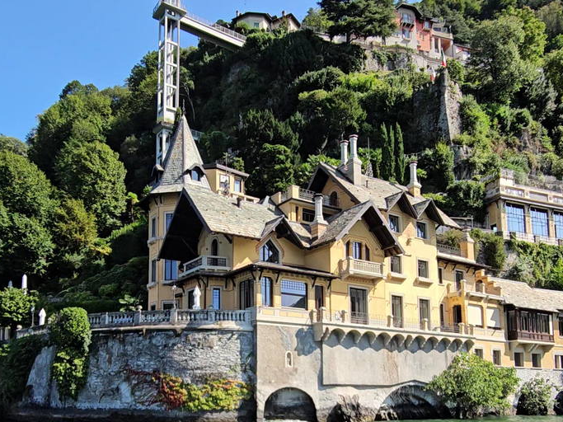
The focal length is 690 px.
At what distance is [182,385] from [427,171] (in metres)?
39.7

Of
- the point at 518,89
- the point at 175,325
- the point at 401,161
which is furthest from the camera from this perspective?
the point at 518,89

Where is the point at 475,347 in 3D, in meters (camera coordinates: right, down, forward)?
(12.71, 8.95, 45.40)

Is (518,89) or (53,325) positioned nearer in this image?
(53,325)

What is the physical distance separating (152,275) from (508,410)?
24.8 meters

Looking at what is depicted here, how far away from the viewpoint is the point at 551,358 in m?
49.2

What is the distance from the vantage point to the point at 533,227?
6141cm

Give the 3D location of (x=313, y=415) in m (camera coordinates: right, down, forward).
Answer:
(1.67, 10.67, 35.93)

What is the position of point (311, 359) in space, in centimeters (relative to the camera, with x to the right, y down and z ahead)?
(161, 787, 3649)

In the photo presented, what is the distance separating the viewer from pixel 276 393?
35.3m

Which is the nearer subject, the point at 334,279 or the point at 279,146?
the point at 334,279

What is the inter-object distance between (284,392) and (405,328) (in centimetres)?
923

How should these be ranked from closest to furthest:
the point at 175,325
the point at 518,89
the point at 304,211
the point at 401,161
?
the point at 175,325, the point at 304,211, the point at 401,161, the point at 518,89

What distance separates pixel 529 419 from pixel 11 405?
101 feet

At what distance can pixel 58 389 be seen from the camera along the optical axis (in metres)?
37.1

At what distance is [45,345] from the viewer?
40.0 metres

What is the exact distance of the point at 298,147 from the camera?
70218 millimetres

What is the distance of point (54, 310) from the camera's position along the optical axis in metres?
49.5

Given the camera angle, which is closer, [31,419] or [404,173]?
[31,419]

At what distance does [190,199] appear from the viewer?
1486 inches

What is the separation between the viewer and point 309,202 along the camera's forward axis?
45561 millimetres

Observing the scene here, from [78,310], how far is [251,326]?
9733mm

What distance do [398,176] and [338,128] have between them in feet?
38.6
